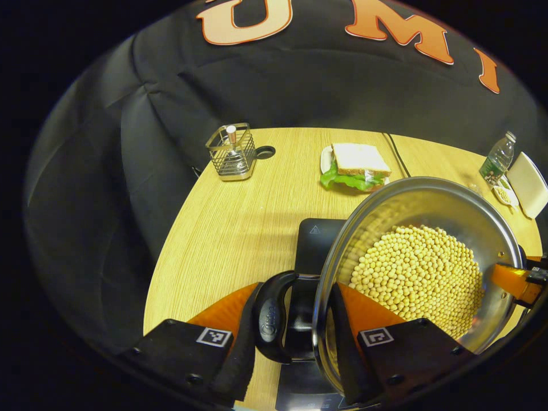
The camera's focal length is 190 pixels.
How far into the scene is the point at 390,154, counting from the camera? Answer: about 41.9 cm
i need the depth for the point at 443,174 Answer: about 34.7 cm
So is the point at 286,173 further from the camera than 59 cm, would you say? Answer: no
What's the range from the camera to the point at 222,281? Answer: about 28.4 cm
